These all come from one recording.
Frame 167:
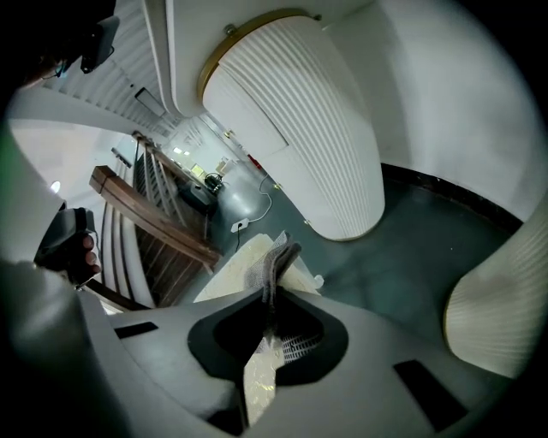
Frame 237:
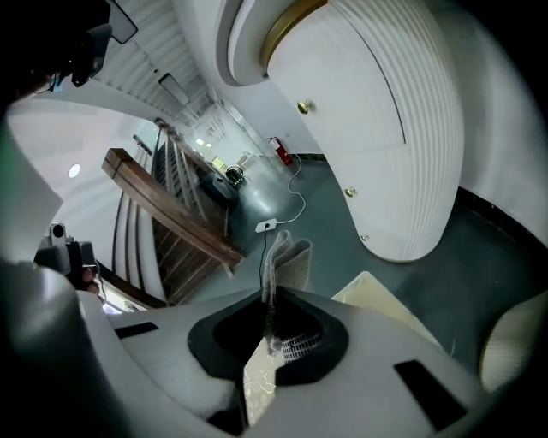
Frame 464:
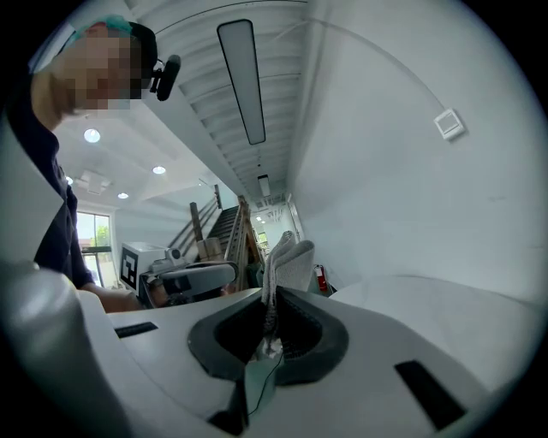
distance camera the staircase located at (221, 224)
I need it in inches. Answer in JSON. {"result_in": 154.8}
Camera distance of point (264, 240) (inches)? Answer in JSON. {"result_in": 175.6}
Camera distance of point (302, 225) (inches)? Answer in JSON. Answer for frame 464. {"result_in": 117.9}
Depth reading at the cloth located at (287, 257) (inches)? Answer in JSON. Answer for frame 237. {"result_in": 4.6}
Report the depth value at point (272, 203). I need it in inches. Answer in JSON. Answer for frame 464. {"result_in": 180.0}
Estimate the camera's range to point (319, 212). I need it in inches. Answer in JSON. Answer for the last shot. {"result_in": 69.8}
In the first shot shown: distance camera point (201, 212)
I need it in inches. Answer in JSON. {"result_in": 78.0}
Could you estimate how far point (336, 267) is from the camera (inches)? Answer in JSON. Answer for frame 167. {"result_in": 19.3}
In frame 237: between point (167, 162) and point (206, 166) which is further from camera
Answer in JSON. {"result": "point (206, 166)"}
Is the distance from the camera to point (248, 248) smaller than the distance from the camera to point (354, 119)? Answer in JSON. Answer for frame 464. {"result": false}
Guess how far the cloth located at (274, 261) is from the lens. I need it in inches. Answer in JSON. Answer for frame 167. {"result_in": 4.4}
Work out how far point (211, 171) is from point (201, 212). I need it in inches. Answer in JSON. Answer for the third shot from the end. {"result_in": 94.3}
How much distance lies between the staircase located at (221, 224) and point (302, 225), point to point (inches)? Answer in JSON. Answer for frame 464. {"result_in": 98.7}
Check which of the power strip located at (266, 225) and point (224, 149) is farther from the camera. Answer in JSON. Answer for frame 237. {"result": "point (224, 149)"}
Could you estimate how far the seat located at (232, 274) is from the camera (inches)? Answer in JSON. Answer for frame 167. {"result_in": 8.4}
